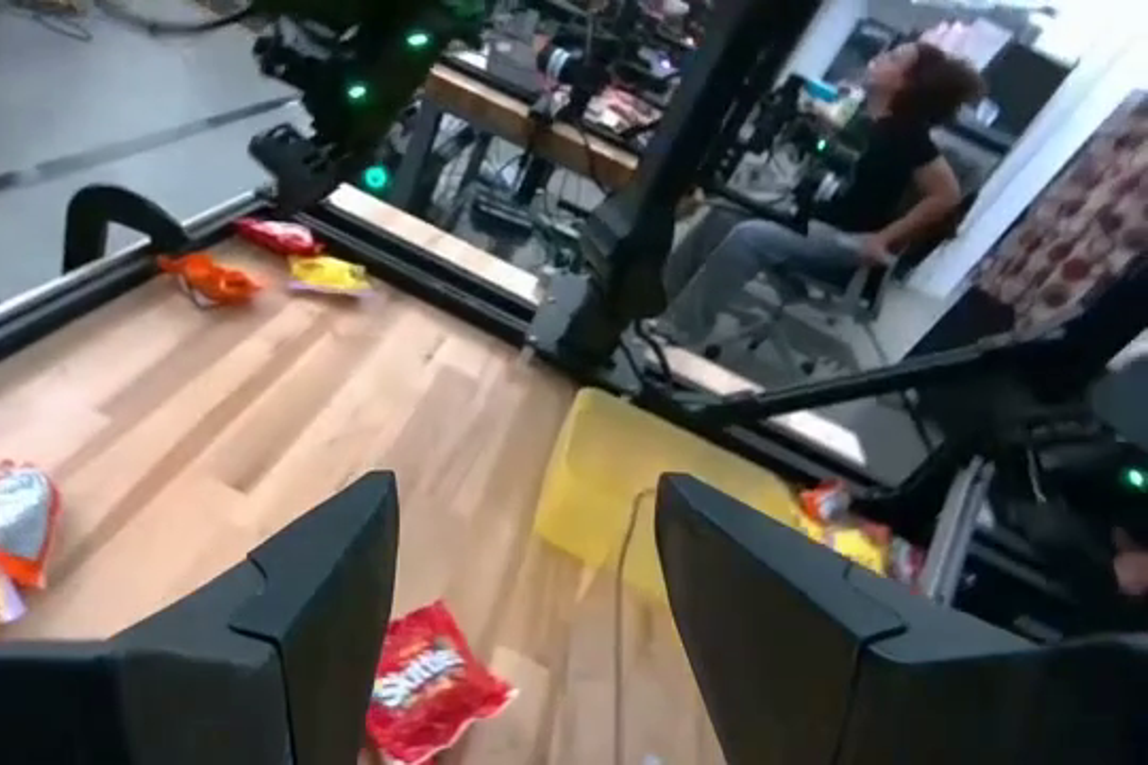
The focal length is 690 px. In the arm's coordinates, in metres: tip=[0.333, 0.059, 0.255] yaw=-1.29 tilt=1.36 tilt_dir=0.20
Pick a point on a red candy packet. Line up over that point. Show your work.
Red candy packet: pixel (436, 691)
Where the gripper would land: below the image
Error right in the image ~ 0.054 m
Error up in the image ~ 0.124 m
Image right, in the arm's axes = (cos(yaw), sin(yaw)) = (cos(-1.29), sin(-1.29)) = (0.277, -0.961)
Image up, in the arm's axes = (-sin(yaw), cos(yaw)) = (0.961, 0.277)
Move = error right * image right + error up * image up = 0.054 * (0.277, -0.961) + 0.124 * (0.961, 0.277) = (0.134, -0.018) m
Target = tip + move = (0.333, 0.059) + (0.134, -0.018) = (0.467, 0.041) m
Distance to move = sqrt(0.134**2 + (-0.018)**2) = 0.135 m
Lined up already (within 0.02 m)? 0.135 >= 0.02, so no
